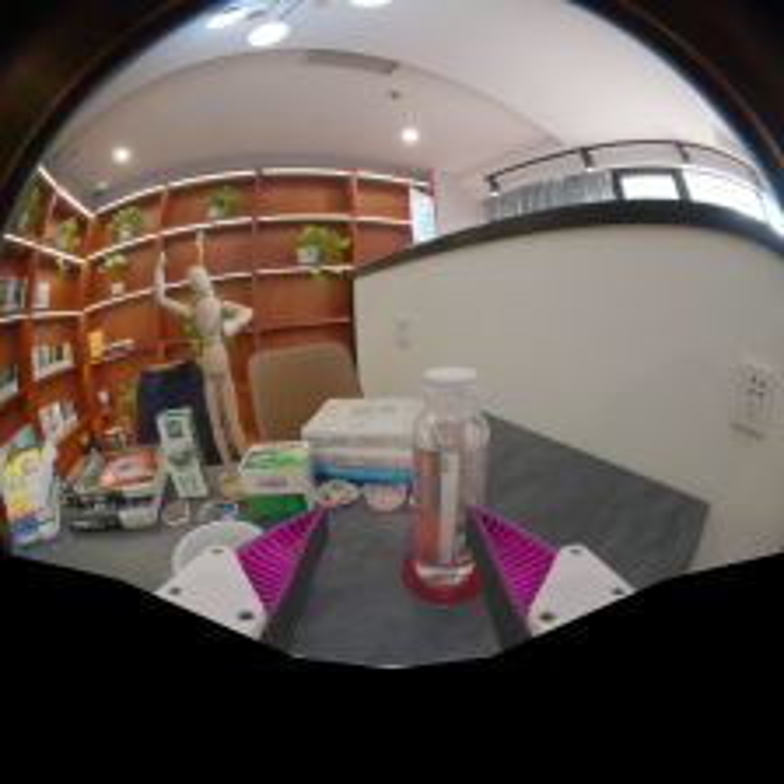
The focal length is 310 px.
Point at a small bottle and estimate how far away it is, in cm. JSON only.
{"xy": [449, 435], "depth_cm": 20.0}
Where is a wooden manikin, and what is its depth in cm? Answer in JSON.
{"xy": [218, 386], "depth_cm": 36.2}
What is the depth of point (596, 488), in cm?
34.8
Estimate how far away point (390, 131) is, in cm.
161.0
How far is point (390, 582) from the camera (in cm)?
24.7
